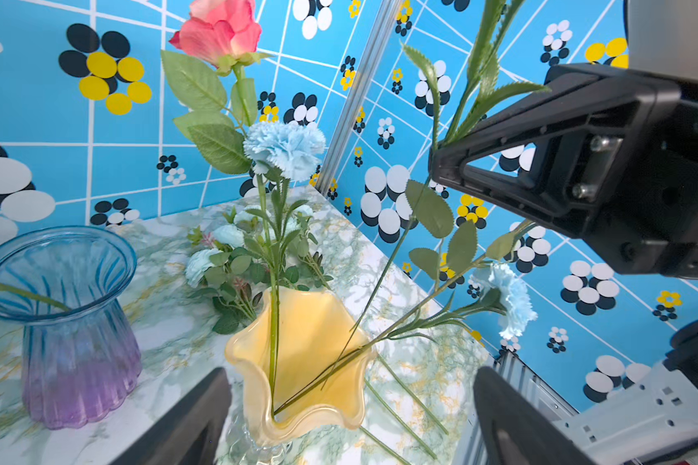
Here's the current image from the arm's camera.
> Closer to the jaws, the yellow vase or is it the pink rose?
yellow vase
